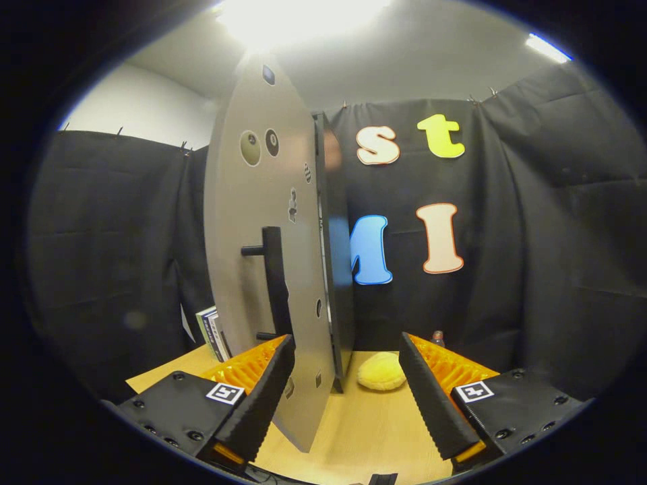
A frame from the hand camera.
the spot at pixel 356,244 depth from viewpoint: 79.2 cm
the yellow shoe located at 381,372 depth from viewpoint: 53.5 cm
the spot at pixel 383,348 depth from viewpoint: 76.6 cm
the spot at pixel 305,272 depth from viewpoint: 37.1 cm
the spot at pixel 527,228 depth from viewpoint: 53.0 cm
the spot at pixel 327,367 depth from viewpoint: 44.5 cm
